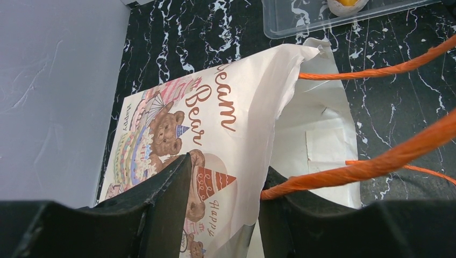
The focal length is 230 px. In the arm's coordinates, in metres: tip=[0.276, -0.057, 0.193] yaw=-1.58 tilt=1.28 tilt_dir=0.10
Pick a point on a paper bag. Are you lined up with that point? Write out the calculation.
Paper bag: pixel (206, 115)
Going straight down, the gripper lands at: (222, 161)
Offset right in the image ≈ -0.013 m
Offset up in the image ≈ 0.038 m
Image right, in the arm's axes = (cos(yaw), sin(yaw)) = (cos(-1.58), sin(-1.58)) = (-0.009, -1.000)
Image up, in the arm's axes = (-sin(yaw), cos(yaw)) = (1.000, -0.009)
Move = offset right * image right + offset up * image up = -0.013 * (-0.009, -1.000) + 0.038 * (1.000, -0.009) = (0.038, 0.013) m
Target = tip + move = (0.276, -0.057) + (0.038, 0.013) = (0.314, -0.044) m
Length of the move = sqrt(0.038^2 + 0.013^2) = 0.040 m
Lined up (within 0.02 m)? 0.040 >= 0.02, so no
